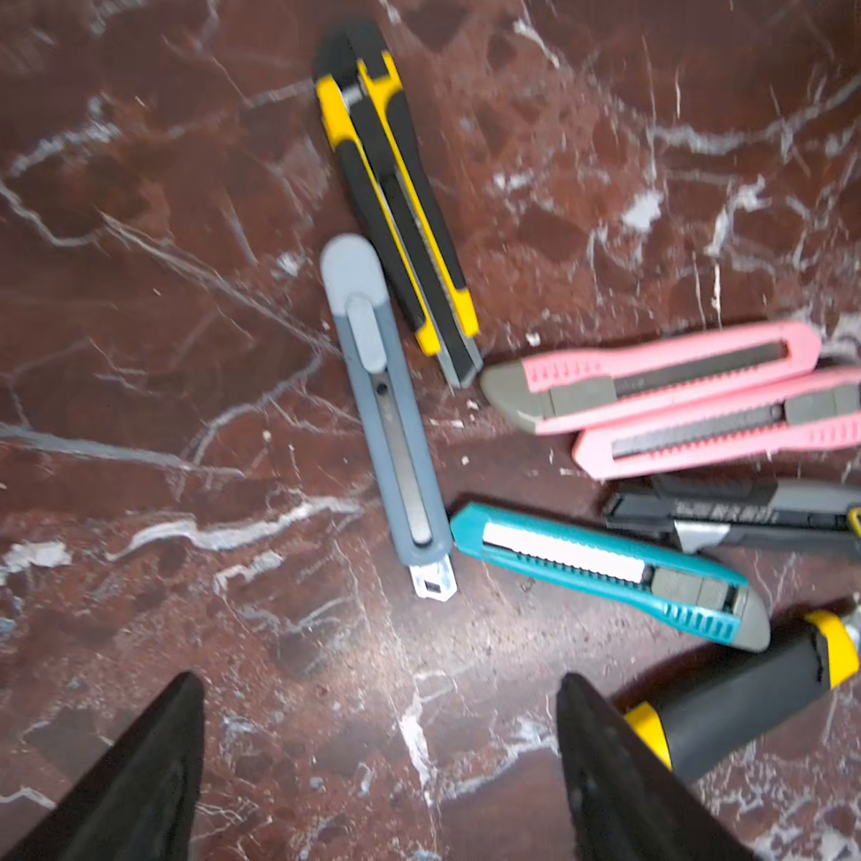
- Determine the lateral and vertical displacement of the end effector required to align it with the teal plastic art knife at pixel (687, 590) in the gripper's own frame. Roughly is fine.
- Right 14 cm and down 8 cm.
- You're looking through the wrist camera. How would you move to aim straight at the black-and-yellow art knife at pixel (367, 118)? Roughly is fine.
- Left 1 cm and up 11 cm.
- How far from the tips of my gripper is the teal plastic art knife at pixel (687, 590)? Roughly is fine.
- 19 cm.
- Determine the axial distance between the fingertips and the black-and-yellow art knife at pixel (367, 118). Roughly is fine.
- 19 cm.
